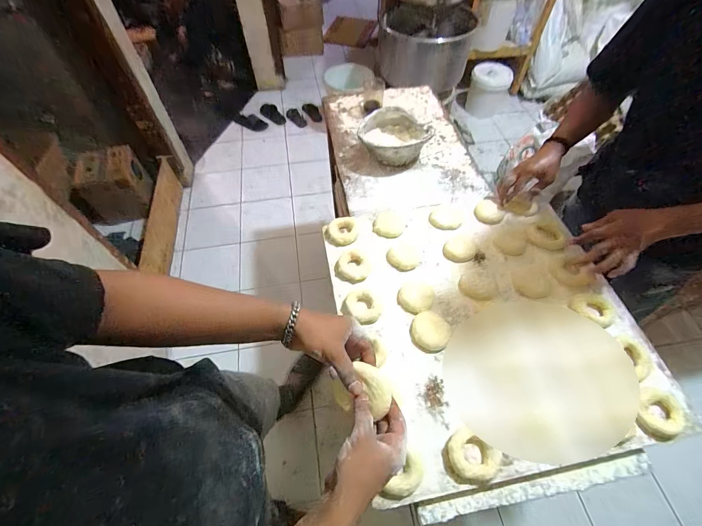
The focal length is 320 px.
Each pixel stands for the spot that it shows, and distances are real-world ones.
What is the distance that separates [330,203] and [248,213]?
1.682ft

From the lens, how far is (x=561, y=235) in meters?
0.764

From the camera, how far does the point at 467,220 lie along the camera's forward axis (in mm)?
806

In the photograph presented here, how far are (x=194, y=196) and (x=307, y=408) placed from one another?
1483 millimetres

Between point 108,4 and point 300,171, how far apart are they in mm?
1218

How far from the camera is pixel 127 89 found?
156.6cm

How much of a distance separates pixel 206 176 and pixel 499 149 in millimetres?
2133

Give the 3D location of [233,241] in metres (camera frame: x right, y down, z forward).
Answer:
(-0.684, -0.126, 1.890)

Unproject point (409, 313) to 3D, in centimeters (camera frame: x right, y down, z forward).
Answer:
(11.9, 10.3, 66.2)

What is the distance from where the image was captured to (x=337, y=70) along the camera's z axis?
224.0cm

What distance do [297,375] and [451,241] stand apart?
3.127 feet

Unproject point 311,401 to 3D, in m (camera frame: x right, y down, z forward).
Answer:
(-0.168, 0.586, 1.370)

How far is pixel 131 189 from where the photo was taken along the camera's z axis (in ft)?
6.335

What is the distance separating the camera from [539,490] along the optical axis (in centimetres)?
52.4

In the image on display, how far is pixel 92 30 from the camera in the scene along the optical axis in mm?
1275

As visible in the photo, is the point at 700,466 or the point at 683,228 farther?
the point at 700,466

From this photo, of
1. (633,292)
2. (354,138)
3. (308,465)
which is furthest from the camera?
(308,465)

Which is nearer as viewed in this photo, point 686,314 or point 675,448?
point 675,448

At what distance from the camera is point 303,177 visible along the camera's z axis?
218.2 cm

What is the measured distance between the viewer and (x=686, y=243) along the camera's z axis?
29.51 inches

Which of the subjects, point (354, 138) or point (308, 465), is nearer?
point (354, 138)

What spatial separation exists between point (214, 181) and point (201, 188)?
9.3 centimetres

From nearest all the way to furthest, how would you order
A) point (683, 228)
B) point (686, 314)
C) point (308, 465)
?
point (683, 228) < point (308, 465) < point (686, 314)
